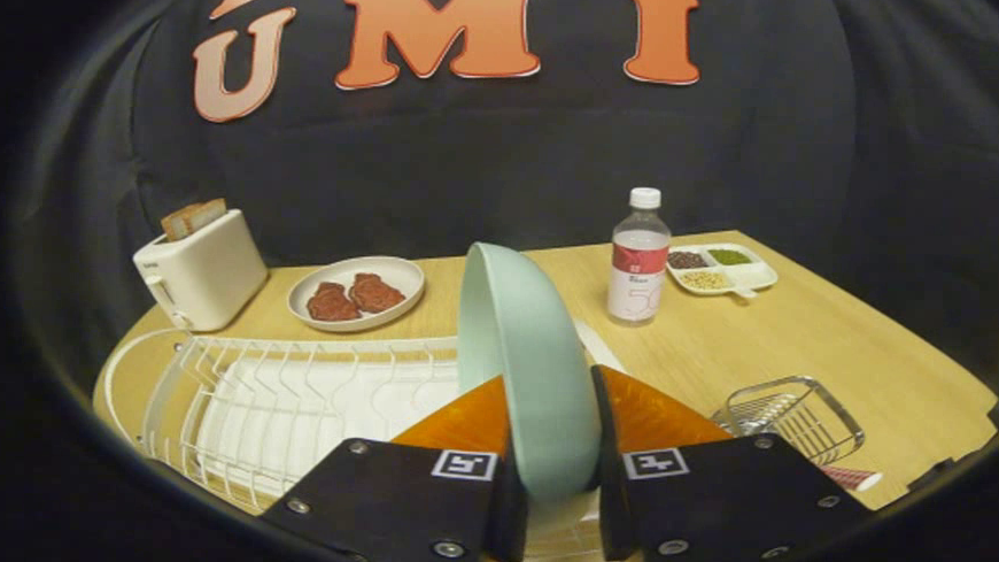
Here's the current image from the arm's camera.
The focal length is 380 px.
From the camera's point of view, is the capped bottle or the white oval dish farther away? the white oval dish
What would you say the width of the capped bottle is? 5.9 centimetres
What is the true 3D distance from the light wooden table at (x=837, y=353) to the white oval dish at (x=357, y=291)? 59.2 centimetres
